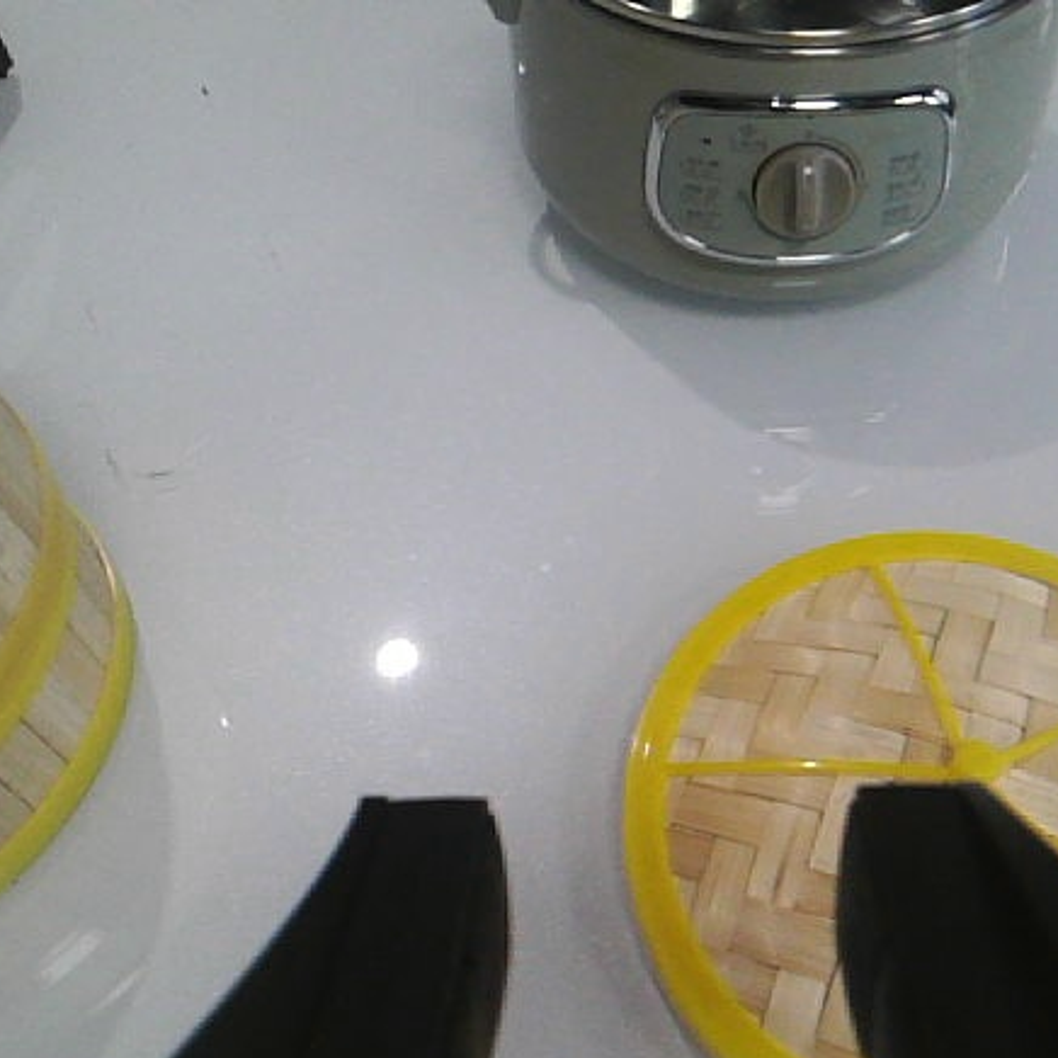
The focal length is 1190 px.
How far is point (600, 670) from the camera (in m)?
0.450
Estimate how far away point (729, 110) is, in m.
0.449
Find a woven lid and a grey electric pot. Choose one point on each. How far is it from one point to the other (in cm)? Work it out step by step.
Woven lid: pixel (899, 656), depth ≈ 41.7 cm
Grey electric pot: pixel (743, 146), depth ≈ 45.7 cm
Gap in the image plane ≈ 19.8 cm
Depth gap = 45.7 - 41.7 = 4.0 cm
Distance = sqrt(gap in the image plane^2 + depth gap^2) = sqrt(19.8^2 + 4.0^2) = 20.2 cm
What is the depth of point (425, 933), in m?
0.088
